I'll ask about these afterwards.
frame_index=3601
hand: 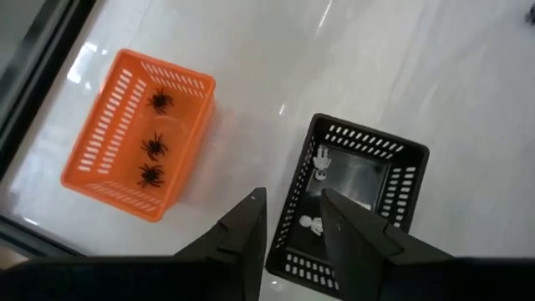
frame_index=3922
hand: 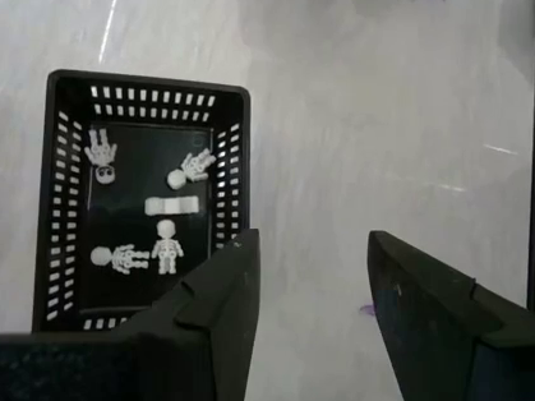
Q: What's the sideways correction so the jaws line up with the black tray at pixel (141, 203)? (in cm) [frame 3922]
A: 10.0 cm left
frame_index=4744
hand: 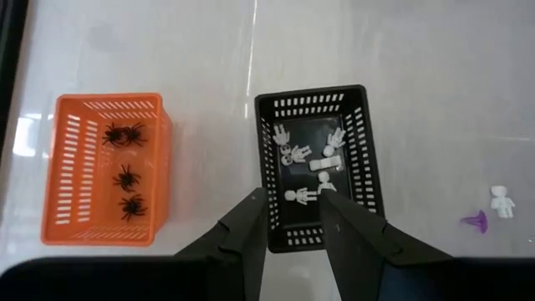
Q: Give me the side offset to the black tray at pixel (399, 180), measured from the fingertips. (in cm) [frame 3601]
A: 11.9 cm right
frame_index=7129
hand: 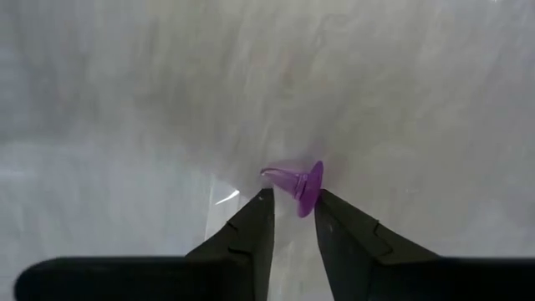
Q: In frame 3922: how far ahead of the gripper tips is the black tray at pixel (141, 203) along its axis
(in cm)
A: ~15.2 cm
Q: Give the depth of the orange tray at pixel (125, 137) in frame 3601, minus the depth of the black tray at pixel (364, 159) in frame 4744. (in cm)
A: 4.3 cm
